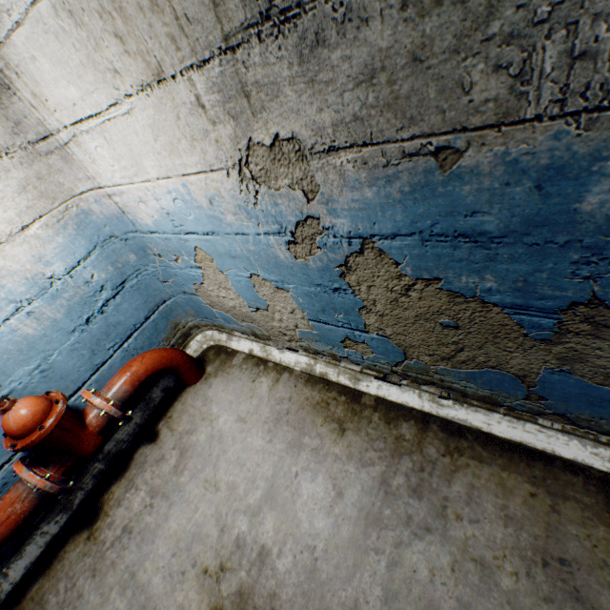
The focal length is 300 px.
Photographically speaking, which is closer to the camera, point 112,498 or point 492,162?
point 492,162

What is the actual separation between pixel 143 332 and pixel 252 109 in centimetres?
214

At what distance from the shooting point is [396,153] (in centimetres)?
88

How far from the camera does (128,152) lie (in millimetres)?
1496

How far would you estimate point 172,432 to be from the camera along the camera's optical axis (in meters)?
2.46

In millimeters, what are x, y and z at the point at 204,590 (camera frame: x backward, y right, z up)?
(-1661, -548, -1555)

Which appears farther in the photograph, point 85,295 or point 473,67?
point 85,295

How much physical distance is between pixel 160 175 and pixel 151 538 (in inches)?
86.3

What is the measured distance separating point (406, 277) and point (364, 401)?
3.73 ft

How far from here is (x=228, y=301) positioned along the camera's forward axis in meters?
2.30

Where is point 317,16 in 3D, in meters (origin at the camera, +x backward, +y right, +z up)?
(-0.73, 0.03, 0.69)

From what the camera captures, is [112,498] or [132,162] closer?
[132,162]

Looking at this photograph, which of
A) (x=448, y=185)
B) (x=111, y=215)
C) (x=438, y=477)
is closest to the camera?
(x=448, y=185)

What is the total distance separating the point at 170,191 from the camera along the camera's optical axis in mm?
1575

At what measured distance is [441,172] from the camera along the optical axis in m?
0.86

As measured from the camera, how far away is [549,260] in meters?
0.90

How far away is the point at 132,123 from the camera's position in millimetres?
1328

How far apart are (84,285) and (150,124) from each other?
1412 mm

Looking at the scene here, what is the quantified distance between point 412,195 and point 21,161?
224cm

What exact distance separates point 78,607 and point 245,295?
2.11 metres

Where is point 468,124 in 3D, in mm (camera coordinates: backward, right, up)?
(-747, 400, 442)

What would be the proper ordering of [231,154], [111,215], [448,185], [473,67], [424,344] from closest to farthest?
[473,67], [448,185], [231,154], [424,344], [111,215]

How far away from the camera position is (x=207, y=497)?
6.57 feet
